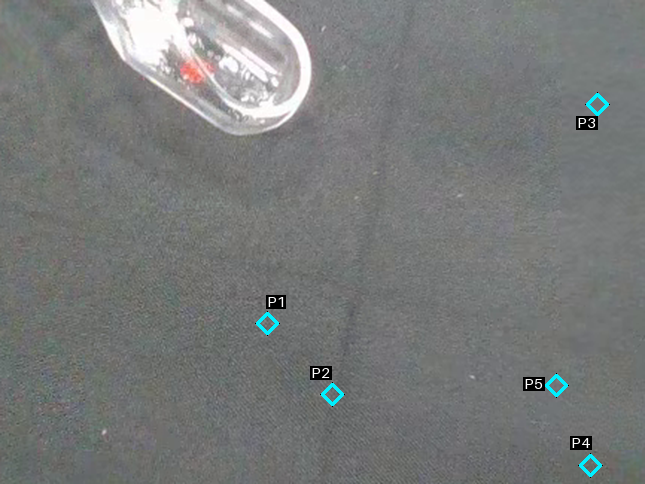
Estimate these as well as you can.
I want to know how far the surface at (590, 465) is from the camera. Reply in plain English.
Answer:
The depth of the surface at (590, 465) is 247 millimetres.
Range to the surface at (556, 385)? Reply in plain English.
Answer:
From where the picture was taken, the surface at (556, 385) is about 255 millimetres away.
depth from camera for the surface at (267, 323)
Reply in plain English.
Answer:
From where the picture was taken, the surface at (267, 323) is about 245 millimetres away.
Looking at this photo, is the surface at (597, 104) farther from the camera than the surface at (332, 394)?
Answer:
yes
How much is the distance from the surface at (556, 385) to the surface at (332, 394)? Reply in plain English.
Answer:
The actual distance between the surface at (556, 385) and the surface at (332, 394) is close to 65 millimetres.
